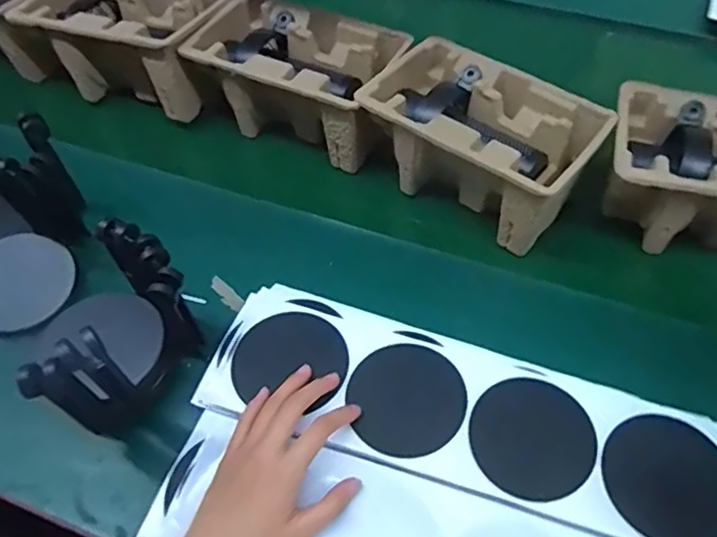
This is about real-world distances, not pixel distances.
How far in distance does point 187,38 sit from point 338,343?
0.394m

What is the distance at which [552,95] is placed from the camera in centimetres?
59.4

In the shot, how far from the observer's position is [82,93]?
2.496 ft

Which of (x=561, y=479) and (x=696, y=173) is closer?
(x=561, y=479)

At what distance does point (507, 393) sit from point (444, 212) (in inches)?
9.36

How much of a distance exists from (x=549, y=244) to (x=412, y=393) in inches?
9.48

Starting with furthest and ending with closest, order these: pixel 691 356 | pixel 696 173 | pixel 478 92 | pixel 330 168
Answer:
pixel 330 168 > pixel 478 92 > pixel 696 173 > pixel 691 356

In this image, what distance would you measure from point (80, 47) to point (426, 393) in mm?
561

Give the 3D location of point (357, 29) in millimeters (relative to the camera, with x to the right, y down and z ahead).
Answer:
(0, -279, 685)

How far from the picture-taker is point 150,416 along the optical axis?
50.7 cm

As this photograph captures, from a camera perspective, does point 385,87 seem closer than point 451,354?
No

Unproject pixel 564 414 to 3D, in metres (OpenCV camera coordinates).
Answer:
(0.162, 0.115, 0.452)

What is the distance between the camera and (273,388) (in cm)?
46.7

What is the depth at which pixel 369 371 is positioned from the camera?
47.6cm

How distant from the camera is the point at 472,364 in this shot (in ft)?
1.572

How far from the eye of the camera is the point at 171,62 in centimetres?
65.9

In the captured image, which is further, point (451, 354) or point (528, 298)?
point (528, 298)

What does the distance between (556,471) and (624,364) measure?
0.131 meters

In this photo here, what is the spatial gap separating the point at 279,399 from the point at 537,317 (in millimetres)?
251

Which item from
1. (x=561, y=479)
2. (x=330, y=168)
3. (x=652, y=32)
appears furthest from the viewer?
(x=652, y=32)

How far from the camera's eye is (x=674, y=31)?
835 mm

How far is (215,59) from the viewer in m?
0.640

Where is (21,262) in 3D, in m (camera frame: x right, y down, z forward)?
(-0.312, -0.006, 0.563)
